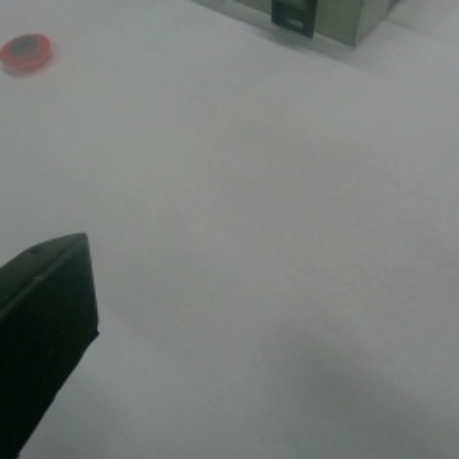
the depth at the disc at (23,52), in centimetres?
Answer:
23.8 cm
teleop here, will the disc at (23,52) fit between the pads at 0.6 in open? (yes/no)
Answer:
no
